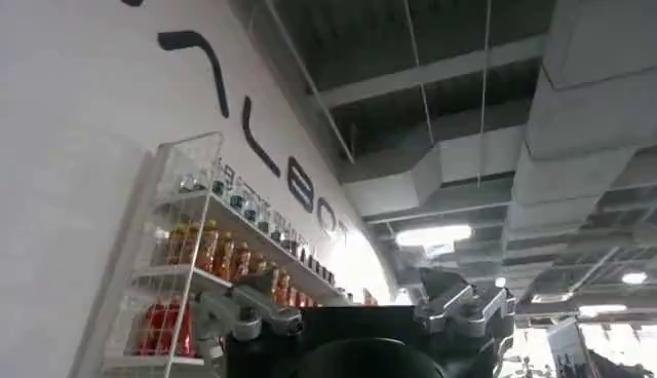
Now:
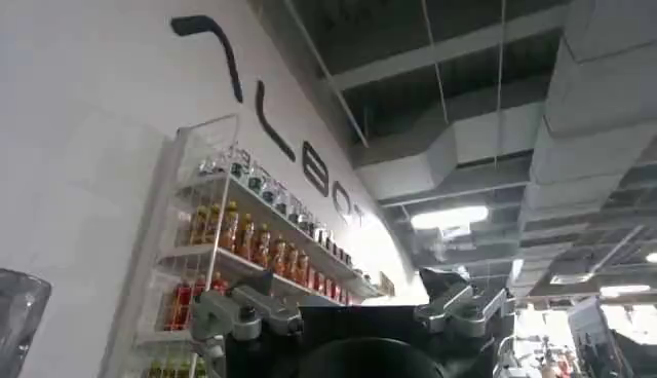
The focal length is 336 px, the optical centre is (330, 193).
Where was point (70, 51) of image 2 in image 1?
[49, 64]
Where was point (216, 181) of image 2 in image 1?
[196, 198]
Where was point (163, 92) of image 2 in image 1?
[146, 107]
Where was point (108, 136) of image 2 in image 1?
[85, 150]
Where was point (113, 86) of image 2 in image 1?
[93, 100]
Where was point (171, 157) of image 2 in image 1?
[151, 173]
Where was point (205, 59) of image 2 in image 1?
[192, 74]
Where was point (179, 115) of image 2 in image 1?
[161, 130]
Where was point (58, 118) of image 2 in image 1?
[31, 132]
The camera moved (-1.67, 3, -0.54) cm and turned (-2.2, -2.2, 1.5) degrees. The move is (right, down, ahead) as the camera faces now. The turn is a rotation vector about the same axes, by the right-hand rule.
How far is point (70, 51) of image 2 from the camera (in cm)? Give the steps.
Match in image 1: (49, 64)
Lens distortion: small
With the camera's turn undone = (49, 64) rotated by (2.2, 2.2, -1.5) degrees = (63, 60)
Parallax in y = 60 - 51 = 9 px, too small to triangulate
Depth ≈ 102.0 cm
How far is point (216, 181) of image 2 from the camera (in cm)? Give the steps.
Match in image 1: (196, 198)
Lens distortion: small
With the camera's turn undone = (196, 198) rotated by (2.2, 2.2, -1.5) degrees = (211, 188)
Parallax in y = 188 - 181 = 7 px, too small to triangulate
Depth ≈ 123.2 cm
